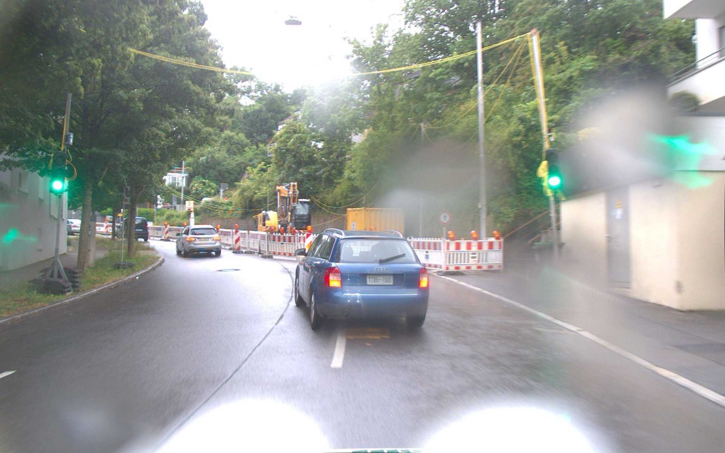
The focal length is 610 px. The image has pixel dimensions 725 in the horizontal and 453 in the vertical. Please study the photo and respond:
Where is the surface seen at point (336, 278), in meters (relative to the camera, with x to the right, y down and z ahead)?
(-0.40, 0.67, 7.75)

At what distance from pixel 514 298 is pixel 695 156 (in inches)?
171

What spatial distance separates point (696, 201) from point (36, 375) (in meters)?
10.6

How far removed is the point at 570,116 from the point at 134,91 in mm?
15626

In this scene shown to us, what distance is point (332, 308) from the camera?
800cm

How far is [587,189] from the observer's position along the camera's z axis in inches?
567

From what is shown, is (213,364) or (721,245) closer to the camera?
(213,364)

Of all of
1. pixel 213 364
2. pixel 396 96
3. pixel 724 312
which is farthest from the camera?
pixel 396 96

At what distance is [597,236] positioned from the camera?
14117 millimetres

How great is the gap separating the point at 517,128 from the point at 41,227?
59.5 feet

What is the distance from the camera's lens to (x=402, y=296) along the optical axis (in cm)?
805

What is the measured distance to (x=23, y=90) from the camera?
12286 millimetres

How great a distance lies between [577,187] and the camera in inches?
595

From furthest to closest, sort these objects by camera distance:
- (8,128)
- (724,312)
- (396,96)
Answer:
(396,96) → (8,128) → (724,312)

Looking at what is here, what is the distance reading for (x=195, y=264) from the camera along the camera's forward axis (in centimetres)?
2395

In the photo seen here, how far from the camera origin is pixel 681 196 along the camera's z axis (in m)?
10.9

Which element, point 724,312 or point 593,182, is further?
point 593,182

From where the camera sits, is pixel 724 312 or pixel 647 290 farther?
pixel 647 290

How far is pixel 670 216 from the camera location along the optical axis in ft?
36.7

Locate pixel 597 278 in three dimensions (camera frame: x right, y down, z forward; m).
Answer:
(5.28, 1.23, 14.07)

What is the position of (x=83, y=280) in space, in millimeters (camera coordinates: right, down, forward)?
(-7251, 1395, 15505)

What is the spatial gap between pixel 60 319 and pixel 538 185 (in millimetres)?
16531

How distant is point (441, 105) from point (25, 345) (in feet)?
87.0
